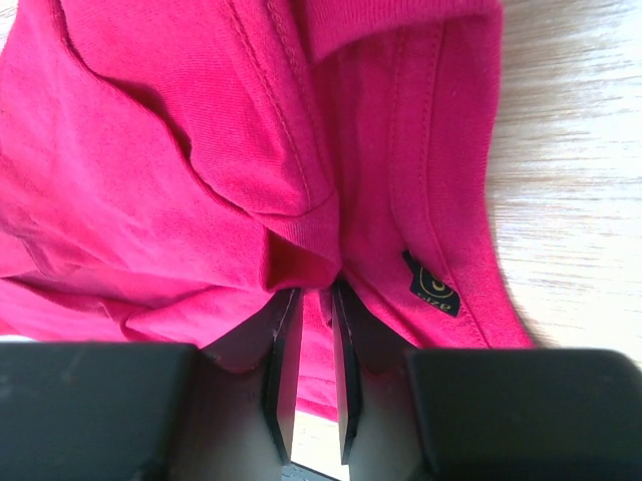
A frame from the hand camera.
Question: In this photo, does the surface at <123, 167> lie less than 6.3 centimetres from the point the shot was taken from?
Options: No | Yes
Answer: No

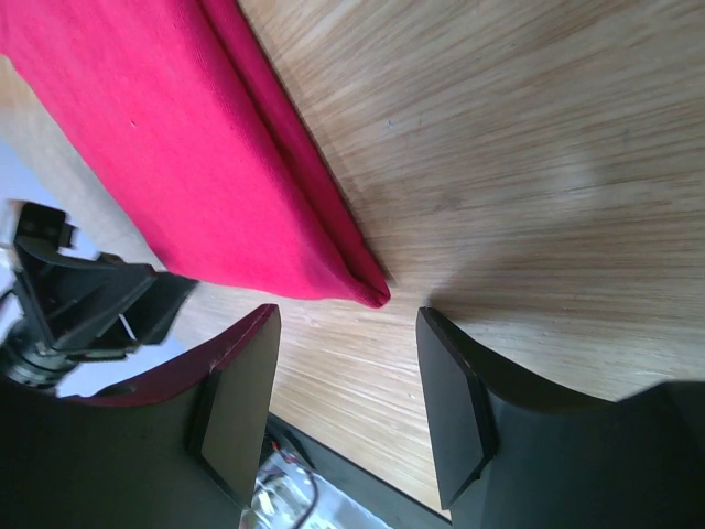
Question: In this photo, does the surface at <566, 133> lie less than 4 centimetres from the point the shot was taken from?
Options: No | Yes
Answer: No

